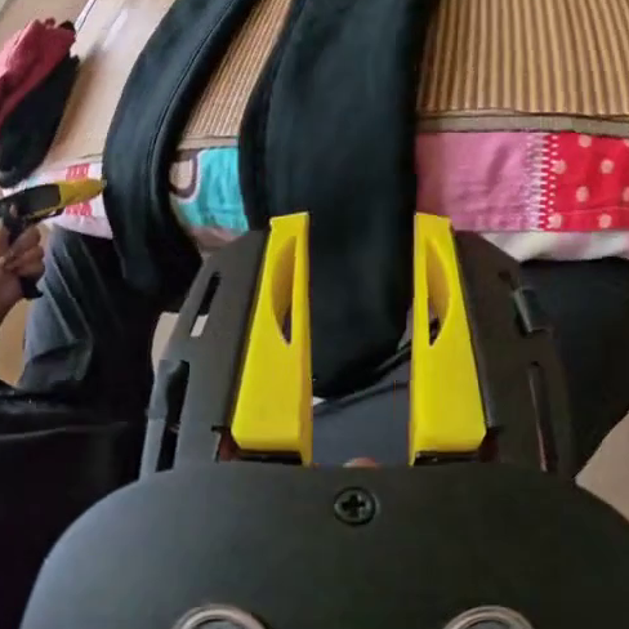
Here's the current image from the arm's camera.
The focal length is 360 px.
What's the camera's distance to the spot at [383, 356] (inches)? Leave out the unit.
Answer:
10.1
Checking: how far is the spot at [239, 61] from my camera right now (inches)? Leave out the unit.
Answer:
12.4
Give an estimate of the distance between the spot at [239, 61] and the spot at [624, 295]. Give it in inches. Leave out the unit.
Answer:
16.0
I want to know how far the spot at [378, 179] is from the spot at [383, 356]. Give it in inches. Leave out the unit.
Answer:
4.8
